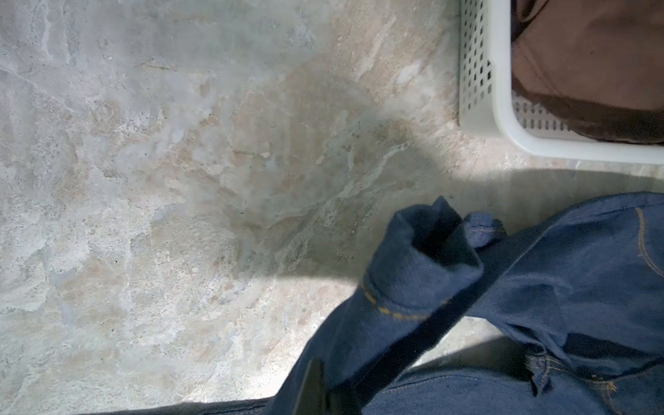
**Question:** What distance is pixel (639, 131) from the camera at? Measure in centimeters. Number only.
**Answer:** 28.0

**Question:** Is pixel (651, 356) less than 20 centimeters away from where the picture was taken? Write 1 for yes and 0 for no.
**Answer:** 0

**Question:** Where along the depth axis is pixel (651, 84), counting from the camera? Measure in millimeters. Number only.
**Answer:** 270

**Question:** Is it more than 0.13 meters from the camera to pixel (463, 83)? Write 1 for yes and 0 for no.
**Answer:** 1

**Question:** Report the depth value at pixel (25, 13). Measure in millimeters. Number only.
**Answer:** 240

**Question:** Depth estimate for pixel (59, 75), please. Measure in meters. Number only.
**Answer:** 0.246

